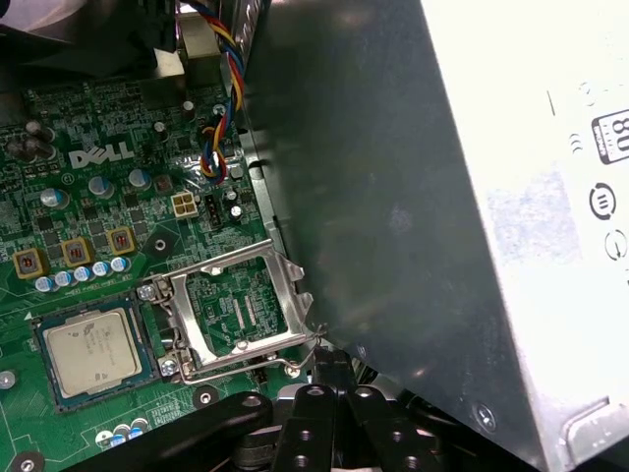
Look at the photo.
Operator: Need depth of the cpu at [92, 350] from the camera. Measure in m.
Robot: Roughly 0.167 m
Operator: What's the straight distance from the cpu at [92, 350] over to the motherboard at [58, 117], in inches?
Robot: Roughly 4.1 in
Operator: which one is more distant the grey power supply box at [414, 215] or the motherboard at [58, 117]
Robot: The motherboard
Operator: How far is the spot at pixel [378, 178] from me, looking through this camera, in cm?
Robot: Roughly 9.1 cm
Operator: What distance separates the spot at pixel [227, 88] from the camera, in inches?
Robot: Roughly 7.7 in
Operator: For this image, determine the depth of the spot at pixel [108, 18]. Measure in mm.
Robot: Roughly 113 mm
